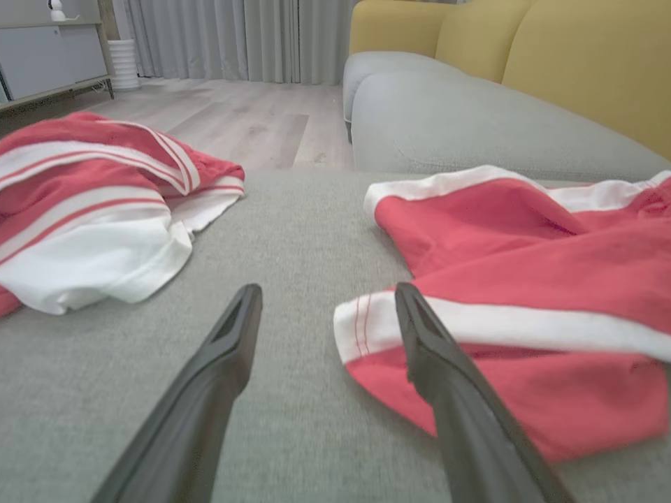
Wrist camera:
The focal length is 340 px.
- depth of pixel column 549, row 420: 13 centimeters
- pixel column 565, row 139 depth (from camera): 63 centimeters
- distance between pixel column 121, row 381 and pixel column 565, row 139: 75 centimeters
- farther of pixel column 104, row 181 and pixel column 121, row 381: pixel column 104, row 181
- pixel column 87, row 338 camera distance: 17 centimeters
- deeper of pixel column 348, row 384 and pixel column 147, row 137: pixel column 147, row 137
